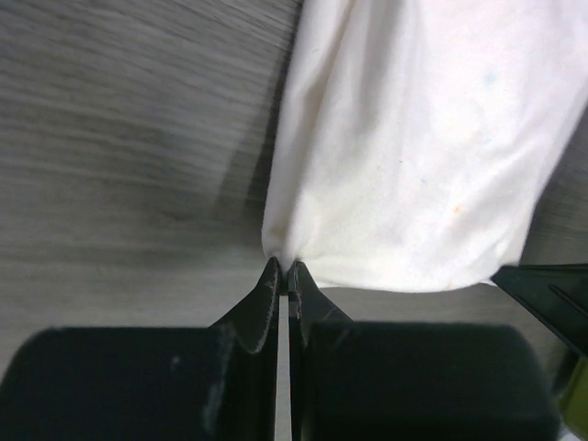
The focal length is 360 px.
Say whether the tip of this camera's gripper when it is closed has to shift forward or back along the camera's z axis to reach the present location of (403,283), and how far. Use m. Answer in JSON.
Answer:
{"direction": "forward", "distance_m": 0.047}

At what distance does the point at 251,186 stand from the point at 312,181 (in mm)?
26

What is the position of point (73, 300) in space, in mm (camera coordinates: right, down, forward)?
(-81, 29, 132)

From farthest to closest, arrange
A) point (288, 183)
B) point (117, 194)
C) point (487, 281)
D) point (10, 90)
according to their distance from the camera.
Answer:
point (487, 281) > point (288, 183) > point (117, 194) > point (10, 90)

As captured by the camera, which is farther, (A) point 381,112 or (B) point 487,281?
(B) point 487,281

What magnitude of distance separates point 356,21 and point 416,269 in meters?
0.127

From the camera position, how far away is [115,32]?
110 millimetres

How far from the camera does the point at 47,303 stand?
0.127 m

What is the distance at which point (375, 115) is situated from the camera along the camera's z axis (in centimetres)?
15.1

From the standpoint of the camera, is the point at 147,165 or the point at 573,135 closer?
the point at 147,165

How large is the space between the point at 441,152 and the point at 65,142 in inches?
6.64

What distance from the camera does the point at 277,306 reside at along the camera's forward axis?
95mm

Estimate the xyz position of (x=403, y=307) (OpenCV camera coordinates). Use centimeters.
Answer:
(7.4, 5.8, 24.4)

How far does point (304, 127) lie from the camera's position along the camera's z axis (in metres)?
0.148

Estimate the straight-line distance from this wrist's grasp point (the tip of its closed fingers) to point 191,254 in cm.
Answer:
4.0

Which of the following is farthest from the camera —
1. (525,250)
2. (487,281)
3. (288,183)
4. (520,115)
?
(525,250)

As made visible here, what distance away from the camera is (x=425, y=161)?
186 mm

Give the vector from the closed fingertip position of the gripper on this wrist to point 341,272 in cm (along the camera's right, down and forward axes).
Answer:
(2.6, 0.6, 2.4)

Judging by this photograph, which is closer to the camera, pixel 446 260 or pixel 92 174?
pixel 92 174

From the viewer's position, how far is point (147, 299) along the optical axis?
14.7 cm

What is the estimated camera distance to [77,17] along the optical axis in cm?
10.5

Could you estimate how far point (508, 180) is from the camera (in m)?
0.223

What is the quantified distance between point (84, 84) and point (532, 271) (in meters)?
0.291

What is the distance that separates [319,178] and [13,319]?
0.123 metres

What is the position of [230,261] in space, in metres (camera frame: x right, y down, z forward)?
(-0.029, 0.017, 0.161)

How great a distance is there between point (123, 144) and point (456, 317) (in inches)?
10.68

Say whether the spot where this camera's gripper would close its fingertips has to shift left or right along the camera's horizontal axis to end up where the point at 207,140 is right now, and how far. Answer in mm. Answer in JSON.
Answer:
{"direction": "left", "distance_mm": 30}
